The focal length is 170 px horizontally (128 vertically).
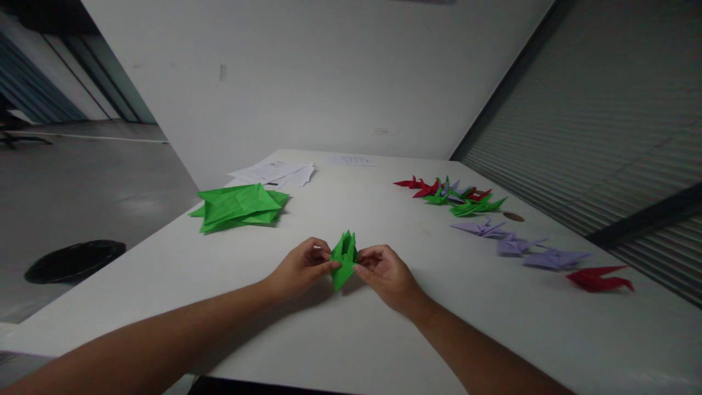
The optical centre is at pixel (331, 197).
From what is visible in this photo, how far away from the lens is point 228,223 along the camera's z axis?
0.45 m

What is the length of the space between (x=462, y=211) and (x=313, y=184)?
1.715 ft

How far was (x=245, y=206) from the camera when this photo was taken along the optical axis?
1.672ft

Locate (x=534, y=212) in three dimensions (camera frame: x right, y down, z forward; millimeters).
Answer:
(721, 70, 615)

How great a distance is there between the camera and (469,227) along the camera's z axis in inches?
19.57

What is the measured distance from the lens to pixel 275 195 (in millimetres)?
571

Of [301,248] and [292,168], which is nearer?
[301,248]

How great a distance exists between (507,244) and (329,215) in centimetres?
46.5

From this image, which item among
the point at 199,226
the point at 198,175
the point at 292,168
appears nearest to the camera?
the point at 199,226

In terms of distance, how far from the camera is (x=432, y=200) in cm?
61.0

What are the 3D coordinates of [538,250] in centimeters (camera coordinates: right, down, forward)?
(49.8, 16.6, 41.6)

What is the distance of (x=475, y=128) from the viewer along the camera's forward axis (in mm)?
991

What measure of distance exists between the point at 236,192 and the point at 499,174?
3.741 ft

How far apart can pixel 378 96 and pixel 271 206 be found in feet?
3.48

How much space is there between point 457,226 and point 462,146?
2.906 ft

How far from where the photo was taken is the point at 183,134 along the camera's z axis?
113.1 centimetres

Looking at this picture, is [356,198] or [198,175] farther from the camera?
[198,175]

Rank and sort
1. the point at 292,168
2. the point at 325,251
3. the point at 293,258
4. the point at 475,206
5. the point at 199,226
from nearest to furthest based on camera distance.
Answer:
the point at 293,258, the point at 325,251, the point at 199,226, the point at 475,206, the point at 292,168

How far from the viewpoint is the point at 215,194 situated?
0.54 metres

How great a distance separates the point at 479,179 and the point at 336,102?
3.157 feet

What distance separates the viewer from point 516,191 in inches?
28.94

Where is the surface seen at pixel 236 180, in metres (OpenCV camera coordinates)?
(-0.379, -0.094, 0.697)
